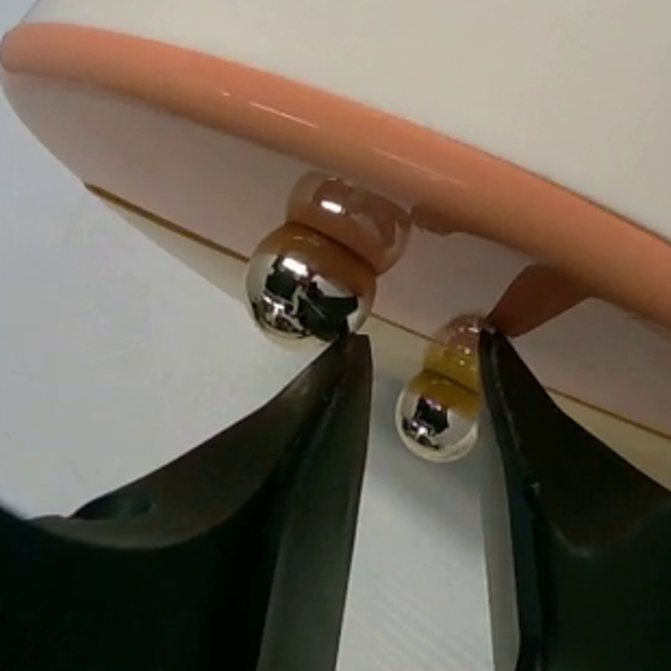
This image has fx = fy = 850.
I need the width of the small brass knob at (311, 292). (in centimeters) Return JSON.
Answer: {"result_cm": 2}
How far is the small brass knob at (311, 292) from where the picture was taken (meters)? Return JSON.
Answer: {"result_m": 0.14}
